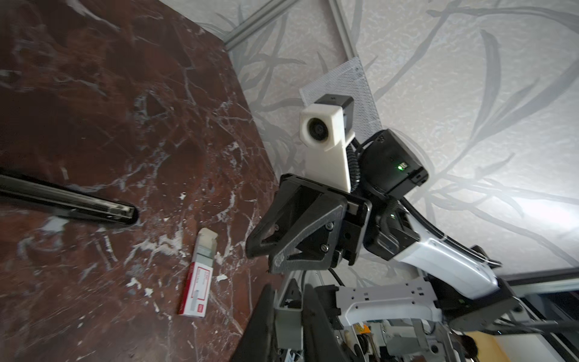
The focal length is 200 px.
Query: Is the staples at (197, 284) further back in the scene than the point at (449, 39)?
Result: No
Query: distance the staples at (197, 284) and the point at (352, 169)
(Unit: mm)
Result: 286 mm
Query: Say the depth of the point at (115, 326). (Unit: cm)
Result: 22.6 cm
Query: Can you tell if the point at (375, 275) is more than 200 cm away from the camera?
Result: No
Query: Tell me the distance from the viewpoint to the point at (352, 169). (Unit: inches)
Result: 8.2 in
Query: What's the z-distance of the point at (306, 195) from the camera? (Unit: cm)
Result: 20.2 cm
